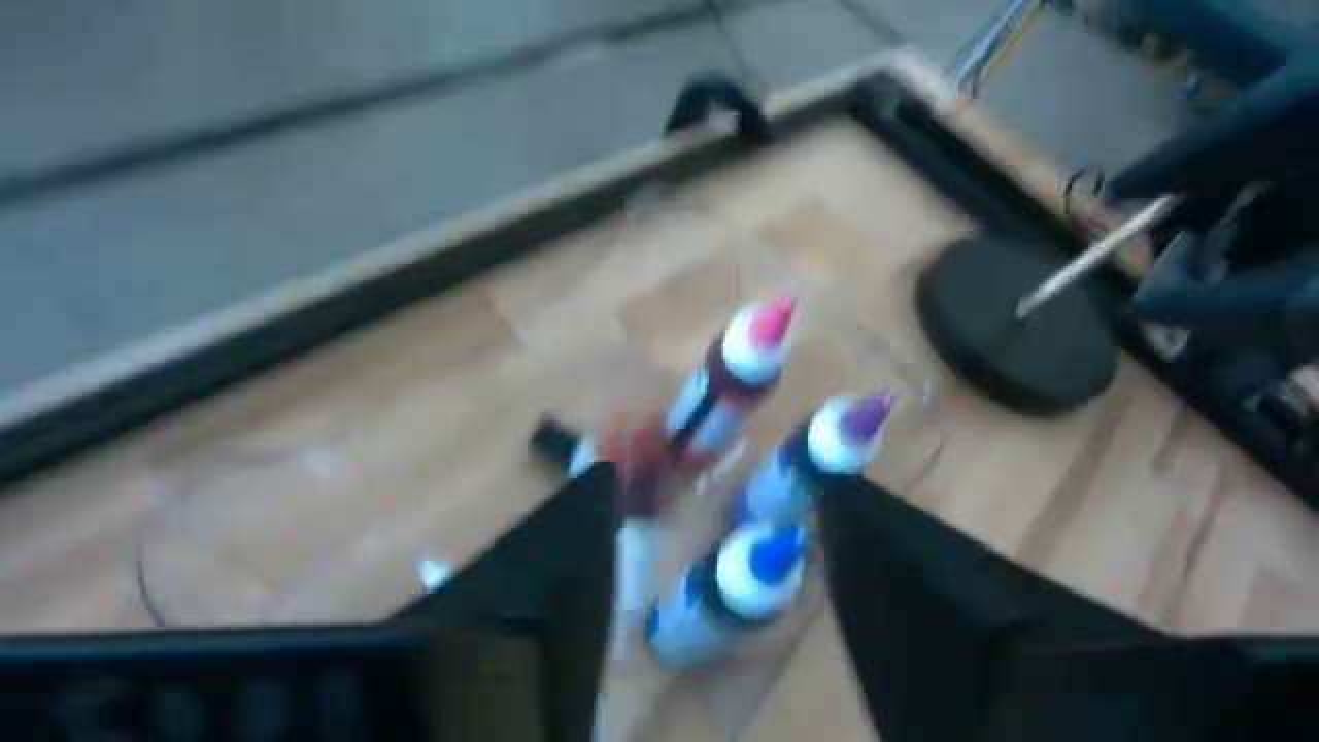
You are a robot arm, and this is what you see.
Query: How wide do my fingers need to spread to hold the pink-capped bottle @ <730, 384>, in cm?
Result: Maybe 3.4 cm.
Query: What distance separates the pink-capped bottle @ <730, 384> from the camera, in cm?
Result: 29.4 cm or so.
